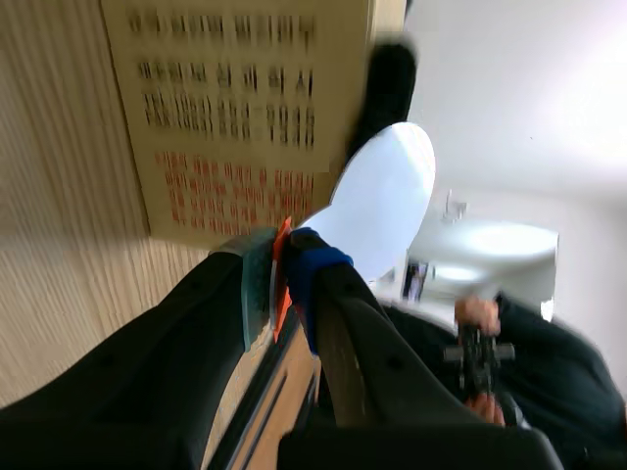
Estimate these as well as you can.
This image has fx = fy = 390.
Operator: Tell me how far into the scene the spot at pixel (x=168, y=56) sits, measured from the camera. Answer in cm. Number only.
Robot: 14.0
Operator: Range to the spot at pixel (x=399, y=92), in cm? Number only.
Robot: 12.8
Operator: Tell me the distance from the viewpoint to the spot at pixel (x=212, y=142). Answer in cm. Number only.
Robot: 15.2
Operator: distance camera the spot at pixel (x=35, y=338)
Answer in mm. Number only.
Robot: 144
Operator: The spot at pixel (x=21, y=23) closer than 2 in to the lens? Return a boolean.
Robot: false
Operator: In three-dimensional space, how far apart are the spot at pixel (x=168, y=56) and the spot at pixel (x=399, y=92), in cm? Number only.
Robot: 8.5
